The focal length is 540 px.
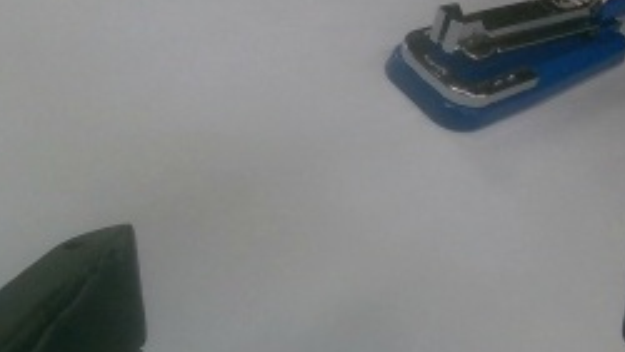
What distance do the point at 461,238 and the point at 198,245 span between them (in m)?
0.092

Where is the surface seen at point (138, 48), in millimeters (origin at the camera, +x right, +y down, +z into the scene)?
(-78, -57, 250)

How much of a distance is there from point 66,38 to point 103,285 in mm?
204

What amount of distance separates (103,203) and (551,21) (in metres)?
0.211

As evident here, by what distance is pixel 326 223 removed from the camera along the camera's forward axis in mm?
192

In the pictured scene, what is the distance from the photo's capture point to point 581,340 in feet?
0.555

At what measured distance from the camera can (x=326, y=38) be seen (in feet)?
0.893

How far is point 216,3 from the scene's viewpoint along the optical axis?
0.283 m

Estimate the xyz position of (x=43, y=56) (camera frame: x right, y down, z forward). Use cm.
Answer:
(-11.5, -5.1, 23.8)

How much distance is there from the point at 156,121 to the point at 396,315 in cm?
12.1

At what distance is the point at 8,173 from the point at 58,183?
1.8 centimetres

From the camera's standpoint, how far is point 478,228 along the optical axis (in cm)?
19.7

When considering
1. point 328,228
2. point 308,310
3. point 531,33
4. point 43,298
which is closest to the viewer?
point 43,298

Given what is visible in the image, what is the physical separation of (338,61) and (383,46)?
0.094 feet

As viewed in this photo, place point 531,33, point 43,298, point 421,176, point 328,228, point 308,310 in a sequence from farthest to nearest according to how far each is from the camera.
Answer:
point 531,33 > point 421,176 > point 328,228 > point 308,310 > point 43,298

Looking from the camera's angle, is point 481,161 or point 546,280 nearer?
point 546,280

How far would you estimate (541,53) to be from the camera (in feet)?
0.841

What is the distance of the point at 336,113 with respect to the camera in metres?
0.234

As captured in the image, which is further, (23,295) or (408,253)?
(408,253)

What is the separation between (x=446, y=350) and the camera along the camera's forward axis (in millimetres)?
162

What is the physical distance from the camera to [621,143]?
9.51 inches

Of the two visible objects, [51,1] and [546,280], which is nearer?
[546,280]

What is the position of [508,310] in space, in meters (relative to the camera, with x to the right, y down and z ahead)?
(0.065, 0.045, 0.174)
